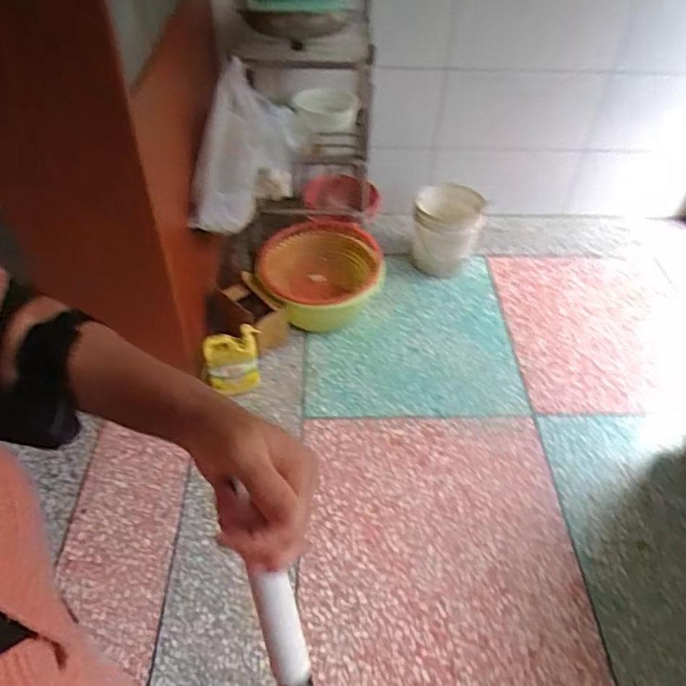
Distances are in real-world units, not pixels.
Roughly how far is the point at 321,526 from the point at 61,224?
94.6 cm

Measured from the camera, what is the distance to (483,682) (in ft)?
4.138

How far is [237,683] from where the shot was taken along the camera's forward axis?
49.10 inches

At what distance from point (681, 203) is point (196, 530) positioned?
2.273 metres

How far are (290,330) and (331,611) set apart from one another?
0.915 metres

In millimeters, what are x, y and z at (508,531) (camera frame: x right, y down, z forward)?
(429, 489, 1503)

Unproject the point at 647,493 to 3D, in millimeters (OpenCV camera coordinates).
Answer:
(848, 420, 1610)

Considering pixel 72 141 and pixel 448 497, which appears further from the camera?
pixel 448 497

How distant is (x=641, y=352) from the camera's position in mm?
1955

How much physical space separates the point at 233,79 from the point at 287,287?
70.1 cm

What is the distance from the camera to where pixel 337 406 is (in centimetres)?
178.9

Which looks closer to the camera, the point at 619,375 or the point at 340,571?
the point at 340,571

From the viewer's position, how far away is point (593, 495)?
1604 mm

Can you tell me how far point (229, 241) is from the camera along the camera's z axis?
82.55 inches

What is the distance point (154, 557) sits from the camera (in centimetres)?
142.5

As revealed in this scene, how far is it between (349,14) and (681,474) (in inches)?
61.19

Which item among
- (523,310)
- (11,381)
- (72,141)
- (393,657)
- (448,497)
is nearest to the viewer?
(11,381)

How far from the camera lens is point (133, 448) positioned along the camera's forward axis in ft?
5.307

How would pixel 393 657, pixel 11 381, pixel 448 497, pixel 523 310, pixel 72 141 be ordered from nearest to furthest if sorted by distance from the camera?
pixel 11 381, pixel 72 141, pixel 393 657, pixel 448 497, pixel 523 310

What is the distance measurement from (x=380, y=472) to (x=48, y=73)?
47.23 inches

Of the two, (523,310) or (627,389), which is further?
(523,310)

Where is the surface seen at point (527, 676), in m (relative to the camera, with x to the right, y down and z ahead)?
(0.406, 0.733, 1.270)

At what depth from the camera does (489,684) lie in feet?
4.126
